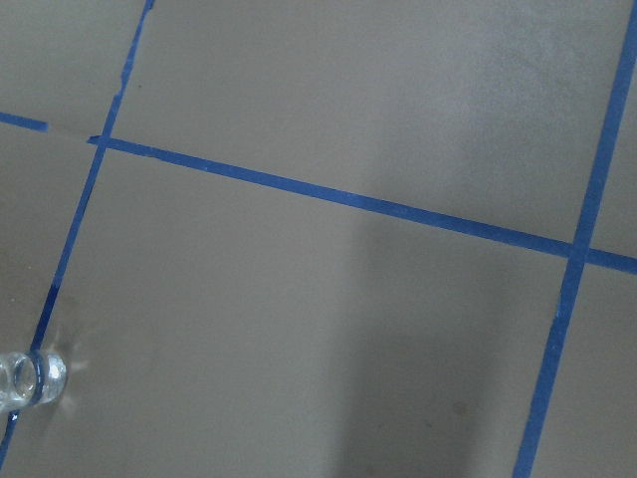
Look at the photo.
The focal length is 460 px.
Q: Does pixel (278, 105) sit beyond the 200 millimeters mark from the camera? (Y/N)
A: Y
Q: I'm wondering how far pixel (461, 36) is from pixel (229, 264). Measure in mm. Number only.
A: 249
Q: Now find how far pixel (278, 105) is from pixel (151, 35). Measure in mm. Number only.
A: 151
Q: Any idea how far pixel (325, 368) is from pixel (256, 186), in mm? Number only.
A: 153
Q: Tell me the distance from the viewpoint to pixel (151, 35). Measure in mm. Number only.
A: 424
Q: 640 millimeters — is pixel (181, 415) closer than that to the camera? (Y/N)
A: Y
Q: In this image, is pixel (229, 264) over 180 millimeters away from the camera? (Y/N)
A: Y
